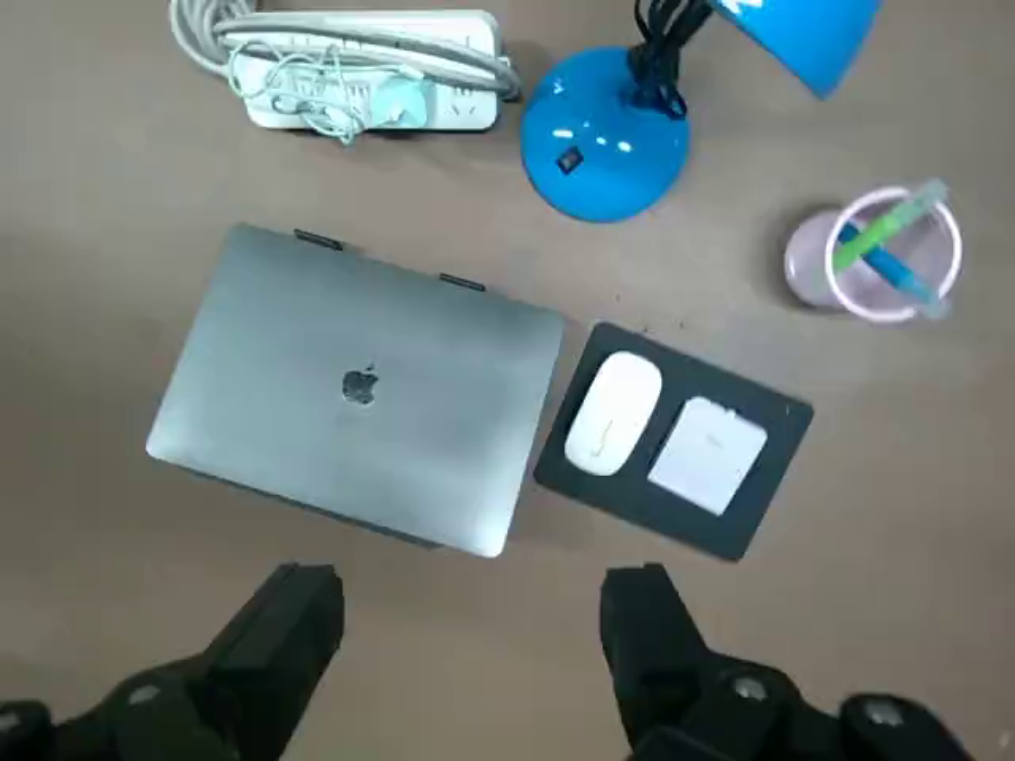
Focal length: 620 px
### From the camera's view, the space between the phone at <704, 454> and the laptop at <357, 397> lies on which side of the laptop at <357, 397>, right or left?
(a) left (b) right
b

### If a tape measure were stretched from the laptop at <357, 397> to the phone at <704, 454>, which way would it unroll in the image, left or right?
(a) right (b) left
a

